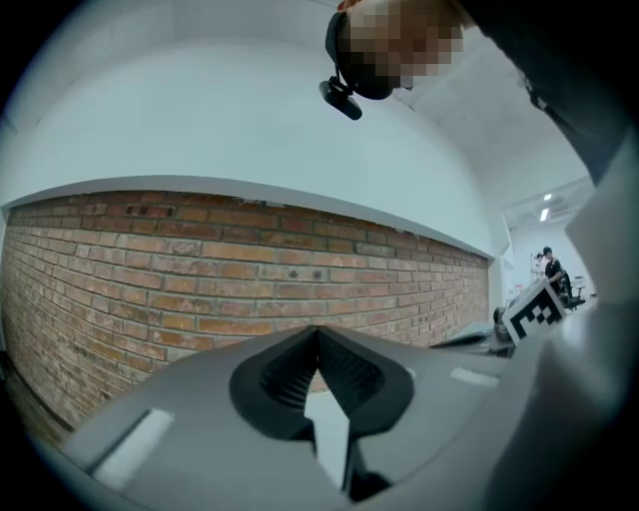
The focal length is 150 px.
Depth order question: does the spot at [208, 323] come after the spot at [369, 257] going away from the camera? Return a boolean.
False
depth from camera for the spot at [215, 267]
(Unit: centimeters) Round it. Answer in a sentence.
The spot at [215, 267] lies at roughly 41 centimeters from the camera.
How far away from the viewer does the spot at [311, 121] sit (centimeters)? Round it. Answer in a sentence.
The range from the camera to the spot at [311, 121] is 45 centimeters.
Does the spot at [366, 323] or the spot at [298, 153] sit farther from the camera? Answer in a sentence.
As for the spot at [366, 323] and the spot at [298, 153], the farther away is the spot at [366, 323].
